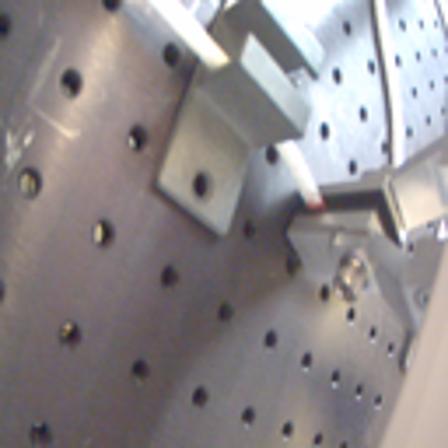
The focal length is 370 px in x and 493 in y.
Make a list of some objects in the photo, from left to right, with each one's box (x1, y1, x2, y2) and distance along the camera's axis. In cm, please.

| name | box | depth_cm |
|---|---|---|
| white rod | [150, 0, 322, 206] | 10.9 |
| metal angle bracket | [158, 14, 308, 234] | 11.0 |
| metal clamp block | [196, 35, 308, 147] | 10.6 |
| white rod | [371, 0, 406, 168] | 19.7 |

